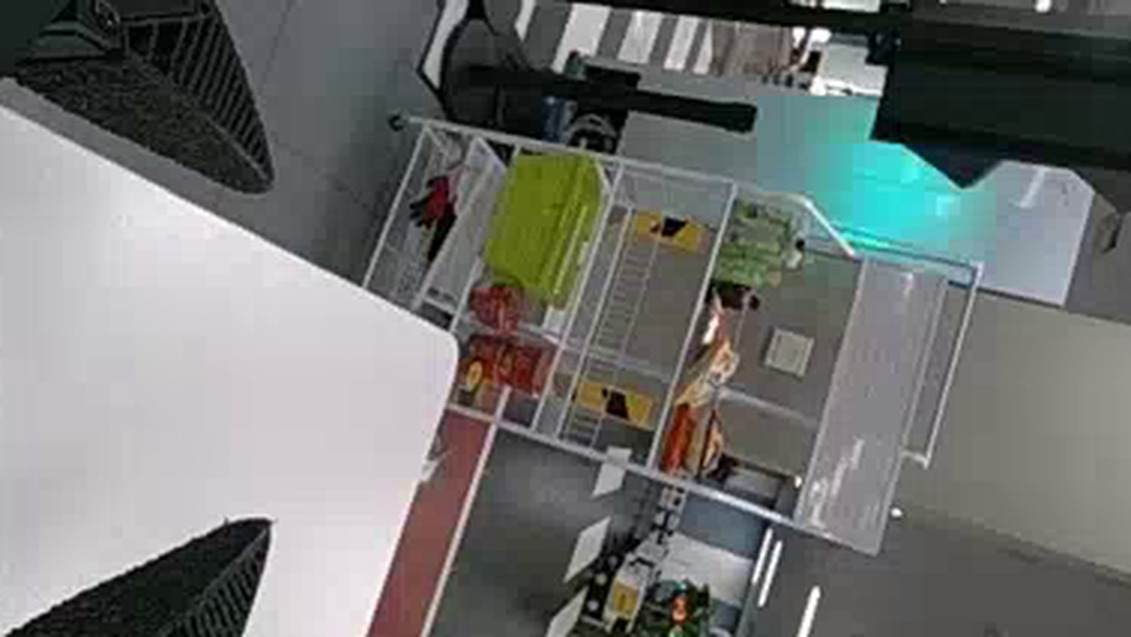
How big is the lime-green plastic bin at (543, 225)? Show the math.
Physical span ≈ 34.8 cm
Edges: (520, 285), (569, 153)
Span in pixels = √((569 - 520)² + (285 - 153)²) = 141 px
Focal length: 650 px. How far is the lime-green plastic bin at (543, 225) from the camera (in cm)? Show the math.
Depth = focal length × physical span / span in pixels = 650 × 34.8 / 141 = 160.4 cm
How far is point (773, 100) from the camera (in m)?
2.245
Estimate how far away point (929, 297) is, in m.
1.617
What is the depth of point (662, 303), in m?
2.258
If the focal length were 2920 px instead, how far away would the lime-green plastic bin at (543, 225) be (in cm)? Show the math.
Depth = focal length × physical span / span in pixels = 2920 × 34.8 / 141 = 720.7 cm
